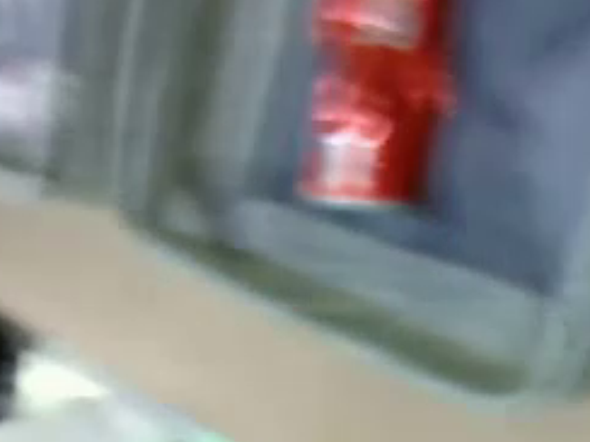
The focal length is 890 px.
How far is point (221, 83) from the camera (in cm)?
48.8
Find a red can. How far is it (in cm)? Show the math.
Location: (383, 97)
Edge pixels: (328, 66), (451, 75)
Apparent size = √((451 − 328)² + (75 − 66)²) = 123 px
True size ≈ 6.0 cm
Distance = focal length × true size / apparent size = 890 × 6.0 / 123 = 43.4 cm
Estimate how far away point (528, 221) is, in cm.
40.6
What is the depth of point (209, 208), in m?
0.500
